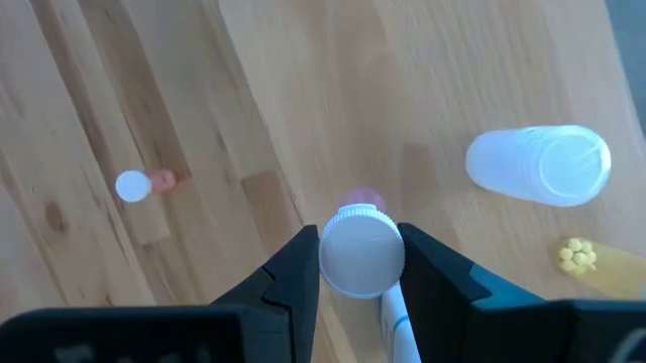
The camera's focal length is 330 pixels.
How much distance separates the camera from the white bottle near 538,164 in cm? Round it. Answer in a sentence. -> The white bottle near 538,164 sits about 13 centimeters away.
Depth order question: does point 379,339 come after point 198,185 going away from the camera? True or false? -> False
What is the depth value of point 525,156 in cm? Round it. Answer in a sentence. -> Point 525,156 sits about 13 centimeters away.
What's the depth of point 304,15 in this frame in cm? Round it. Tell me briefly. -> Looks like 18 centimeters.
